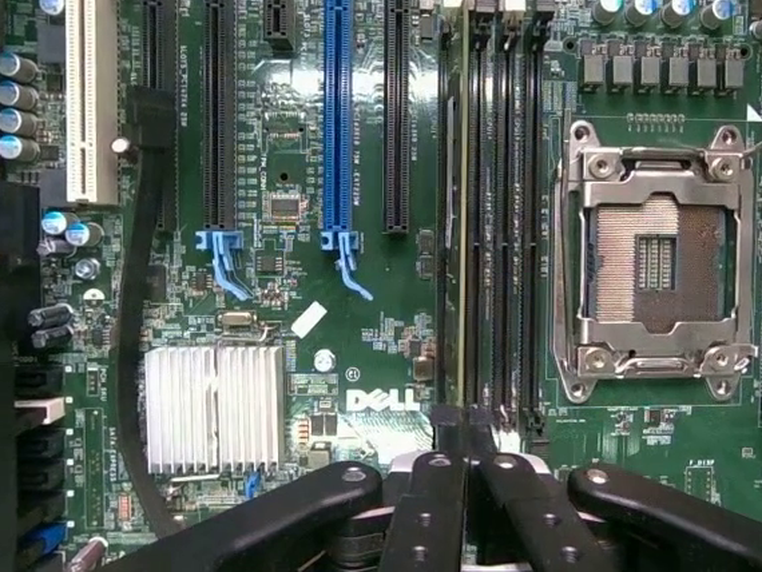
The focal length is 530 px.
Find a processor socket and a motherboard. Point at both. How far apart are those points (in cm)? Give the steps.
Processor socket: at (655, 223), depth ≈ 19.2 cm
Motherboard: at (459, 174), depth ≈ 18.8 cm
Difference across the image ≈ 7.4 cm
Depth difference = 19.2 - 18.8 = 0.4 cm
Distance = sqrt(difference across the image^2 + depth difference^2) = sqrt(7.4^2 + 0.4^2) = 7.4 cm
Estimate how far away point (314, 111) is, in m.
0.19
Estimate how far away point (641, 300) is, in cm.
19.2
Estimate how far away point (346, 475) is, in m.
0.10
